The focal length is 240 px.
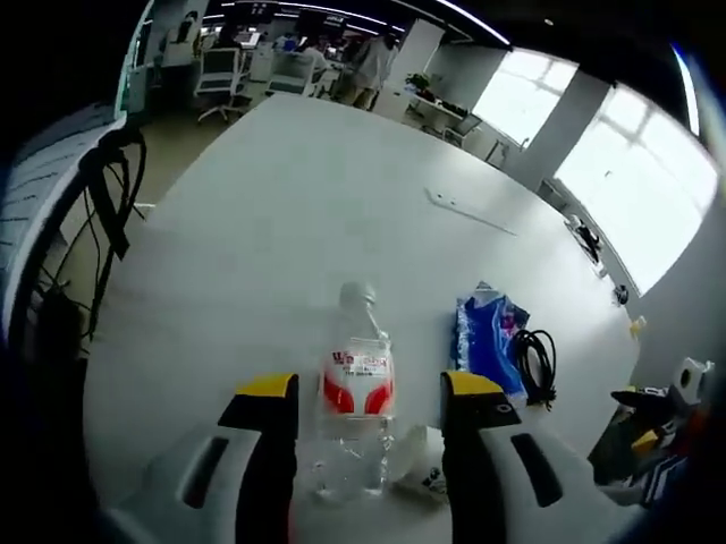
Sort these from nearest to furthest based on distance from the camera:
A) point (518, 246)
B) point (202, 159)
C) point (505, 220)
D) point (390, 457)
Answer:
point (390, 457) < point (202, 159) < point (518, 246) < point (505, 220)

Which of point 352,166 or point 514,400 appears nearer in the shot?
point 514,400

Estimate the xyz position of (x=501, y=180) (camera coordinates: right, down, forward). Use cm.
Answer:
(57.8, -39.2, 88.2)

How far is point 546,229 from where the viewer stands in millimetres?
746

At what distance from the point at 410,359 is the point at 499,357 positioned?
0.098m

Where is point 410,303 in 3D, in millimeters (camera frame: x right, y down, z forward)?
(45, 38, 268)

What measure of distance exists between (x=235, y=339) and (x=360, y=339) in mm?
109

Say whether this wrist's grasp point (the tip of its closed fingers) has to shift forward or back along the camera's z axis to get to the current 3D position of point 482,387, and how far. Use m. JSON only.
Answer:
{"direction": "back", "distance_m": 0.046}

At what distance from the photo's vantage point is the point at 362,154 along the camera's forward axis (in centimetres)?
48.1

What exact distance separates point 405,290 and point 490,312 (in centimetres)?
10.5

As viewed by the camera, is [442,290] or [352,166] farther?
[352,166]

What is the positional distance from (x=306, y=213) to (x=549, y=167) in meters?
3.191

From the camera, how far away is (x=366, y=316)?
17.9cm

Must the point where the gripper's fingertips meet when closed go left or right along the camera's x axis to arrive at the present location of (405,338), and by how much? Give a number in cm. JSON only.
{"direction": "right", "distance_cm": 3.9}

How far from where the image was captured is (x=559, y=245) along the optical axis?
0.715 m

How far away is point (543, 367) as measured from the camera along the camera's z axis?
0.873ft

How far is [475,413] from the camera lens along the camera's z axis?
0.062 metres

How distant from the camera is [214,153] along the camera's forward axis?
318 mm

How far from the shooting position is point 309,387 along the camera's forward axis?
174mm

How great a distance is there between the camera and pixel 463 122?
2634 mm

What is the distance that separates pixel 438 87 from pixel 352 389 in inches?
247.28

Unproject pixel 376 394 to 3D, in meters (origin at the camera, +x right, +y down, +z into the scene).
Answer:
(0.004, 0.078, 0.135)

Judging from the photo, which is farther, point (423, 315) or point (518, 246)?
point (518, 246)

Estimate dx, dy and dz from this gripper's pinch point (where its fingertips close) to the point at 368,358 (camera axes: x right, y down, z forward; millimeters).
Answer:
(1, 7, 25)

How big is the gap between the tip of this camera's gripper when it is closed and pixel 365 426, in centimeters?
4.7

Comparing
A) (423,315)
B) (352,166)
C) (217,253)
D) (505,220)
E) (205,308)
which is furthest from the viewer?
(505,220)

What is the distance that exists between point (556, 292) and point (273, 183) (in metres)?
0.635
